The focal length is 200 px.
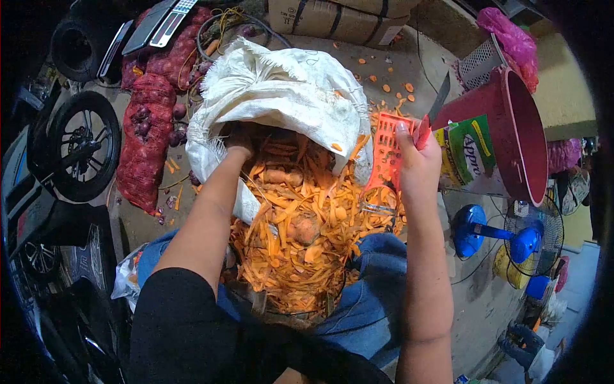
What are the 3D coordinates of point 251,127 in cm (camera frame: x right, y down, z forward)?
(-17.3, -22.3, 59.5)

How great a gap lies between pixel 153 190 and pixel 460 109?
1.265 meters

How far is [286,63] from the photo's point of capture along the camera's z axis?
400 millimetres

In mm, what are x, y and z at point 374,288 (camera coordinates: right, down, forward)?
(139, 184, 345)

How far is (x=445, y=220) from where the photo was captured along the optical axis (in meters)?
0.804

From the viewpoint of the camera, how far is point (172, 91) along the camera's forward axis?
59.0 centimetres

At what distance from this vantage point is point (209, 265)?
0.703ft

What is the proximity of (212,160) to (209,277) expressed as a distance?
36.3cm

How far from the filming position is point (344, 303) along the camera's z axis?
0.397 metres

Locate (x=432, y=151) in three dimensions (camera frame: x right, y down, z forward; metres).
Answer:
(0.144, -0.050, 0.184)

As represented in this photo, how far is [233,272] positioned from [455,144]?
96.1 cm

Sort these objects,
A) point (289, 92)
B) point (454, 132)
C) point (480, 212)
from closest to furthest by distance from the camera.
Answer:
point (289, 92) → point (454, 132) → point (480, 212)

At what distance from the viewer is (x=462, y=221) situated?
0.810m

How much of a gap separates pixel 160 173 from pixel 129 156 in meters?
0.170

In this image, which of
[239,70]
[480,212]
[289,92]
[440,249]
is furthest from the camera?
[480,212]

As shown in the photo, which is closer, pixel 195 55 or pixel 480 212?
pixel 195 55

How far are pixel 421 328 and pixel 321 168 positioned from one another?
0.469 metres

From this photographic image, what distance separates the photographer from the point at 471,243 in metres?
0.818

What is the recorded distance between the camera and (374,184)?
0.235 metres

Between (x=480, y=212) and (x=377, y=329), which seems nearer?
(x=377, y=329)

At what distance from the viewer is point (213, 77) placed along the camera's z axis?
16.10 inches

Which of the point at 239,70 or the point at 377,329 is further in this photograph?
the point at 239,70

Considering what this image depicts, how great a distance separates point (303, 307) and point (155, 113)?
1022 millimetres
